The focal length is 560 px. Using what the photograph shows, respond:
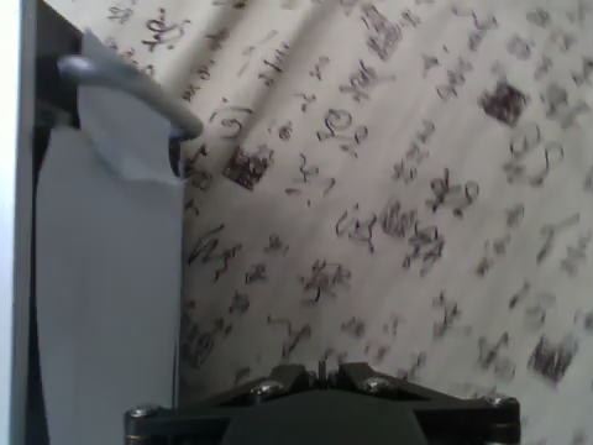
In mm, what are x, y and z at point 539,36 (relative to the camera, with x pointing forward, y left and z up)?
(472, -210, 161)

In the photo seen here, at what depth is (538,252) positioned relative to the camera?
46.7cm

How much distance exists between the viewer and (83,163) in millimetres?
278

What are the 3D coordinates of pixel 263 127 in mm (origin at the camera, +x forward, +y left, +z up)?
(487, 28, 82)

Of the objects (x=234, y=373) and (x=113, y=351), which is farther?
(x=234, y=373)

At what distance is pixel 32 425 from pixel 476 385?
0.35 meters

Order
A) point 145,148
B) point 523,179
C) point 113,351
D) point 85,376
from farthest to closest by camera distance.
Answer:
point 523,179
point 145,148
point 113,351
point 85,376

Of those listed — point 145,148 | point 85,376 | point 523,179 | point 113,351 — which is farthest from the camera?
point 523,179

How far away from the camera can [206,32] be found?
1.602 feet

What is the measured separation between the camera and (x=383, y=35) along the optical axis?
1.582ft

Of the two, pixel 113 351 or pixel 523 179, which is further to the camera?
pixel 523 179

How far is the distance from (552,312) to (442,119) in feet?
0.62

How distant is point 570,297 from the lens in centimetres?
46.4

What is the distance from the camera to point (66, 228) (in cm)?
26.2

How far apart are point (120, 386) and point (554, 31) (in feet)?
1.44

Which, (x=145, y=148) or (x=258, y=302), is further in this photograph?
(x=258, y=302)

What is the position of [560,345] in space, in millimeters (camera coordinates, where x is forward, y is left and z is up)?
(464, -224, -104)

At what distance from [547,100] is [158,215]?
337 mm

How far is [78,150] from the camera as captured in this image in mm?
273

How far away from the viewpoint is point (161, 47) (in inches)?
19.49

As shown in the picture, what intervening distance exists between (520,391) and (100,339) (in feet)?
1.14

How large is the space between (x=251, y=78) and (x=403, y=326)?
25.0cm

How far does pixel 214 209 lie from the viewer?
1.602ft
